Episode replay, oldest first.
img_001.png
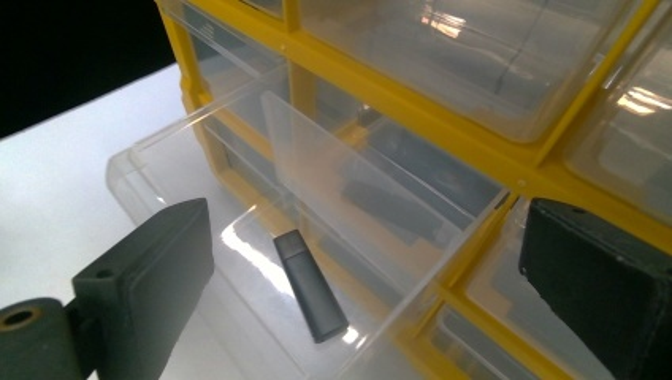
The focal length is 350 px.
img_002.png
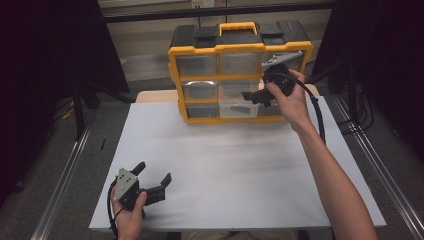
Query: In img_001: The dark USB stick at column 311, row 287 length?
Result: Roughly 2.4 in.
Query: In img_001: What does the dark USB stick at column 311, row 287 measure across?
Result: 0.7 in, roughly.
